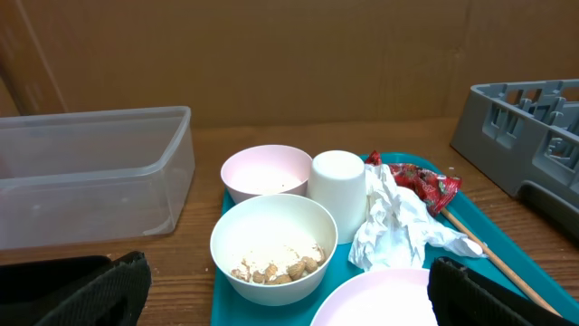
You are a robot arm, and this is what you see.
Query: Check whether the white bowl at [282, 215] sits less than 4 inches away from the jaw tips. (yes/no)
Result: no
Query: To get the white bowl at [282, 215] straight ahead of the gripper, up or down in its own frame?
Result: down
